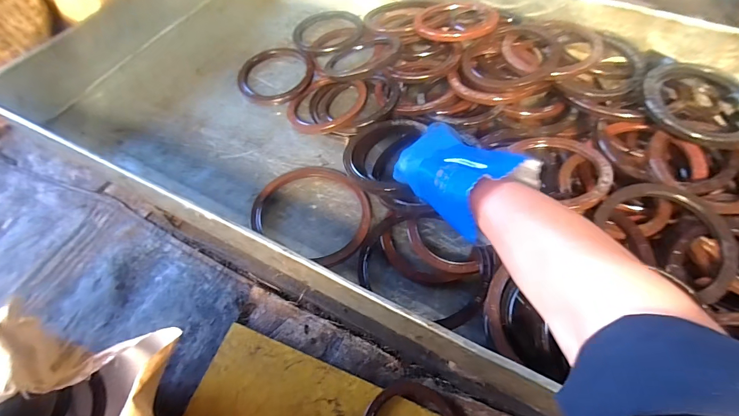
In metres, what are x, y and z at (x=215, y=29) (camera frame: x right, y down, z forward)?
(-0.349, -0.405, 0.788)

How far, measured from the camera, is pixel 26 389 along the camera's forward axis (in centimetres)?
37.8

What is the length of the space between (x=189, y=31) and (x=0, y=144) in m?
0.511

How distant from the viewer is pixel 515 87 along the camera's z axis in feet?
1.925

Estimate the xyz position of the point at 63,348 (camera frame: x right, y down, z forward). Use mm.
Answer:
(-436, 200, 490)

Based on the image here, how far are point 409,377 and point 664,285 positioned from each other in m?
0.440

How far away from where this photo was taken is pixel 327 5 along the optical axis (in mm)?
854

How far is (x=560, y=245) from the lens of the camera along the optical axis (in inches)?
10.37

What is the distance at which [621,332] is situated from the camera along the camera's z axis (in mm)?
187

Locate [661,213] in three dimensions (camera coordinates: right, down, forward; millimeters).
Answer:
(406, 8, 489)

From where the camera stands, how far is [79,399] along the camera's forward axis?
53.0 cm

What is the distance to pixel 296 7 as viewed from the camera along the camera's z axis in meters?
0.850

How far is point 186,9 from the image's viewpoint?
77.4cm

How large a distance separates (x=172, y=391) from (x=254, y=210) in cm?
32.6

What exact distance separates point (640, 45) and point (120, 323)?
1114mm

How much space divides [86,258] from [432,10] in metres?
0.836

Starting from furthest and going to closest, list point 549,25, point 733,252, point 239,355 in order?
1. point 549,25
2. point 239,355
3. point 733,252

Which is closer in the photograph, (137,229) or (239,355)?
(239,355)

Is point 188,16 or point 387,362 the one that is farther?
point 188,16

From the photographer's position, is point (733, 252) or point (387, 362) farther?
point (387, 362)

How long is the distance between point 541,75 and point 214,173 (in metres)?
0.580

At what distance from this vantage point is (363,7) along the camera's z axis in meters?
0.853

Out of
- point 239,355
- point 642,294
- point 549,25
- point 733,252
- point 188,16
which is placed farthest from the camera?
point 188,16
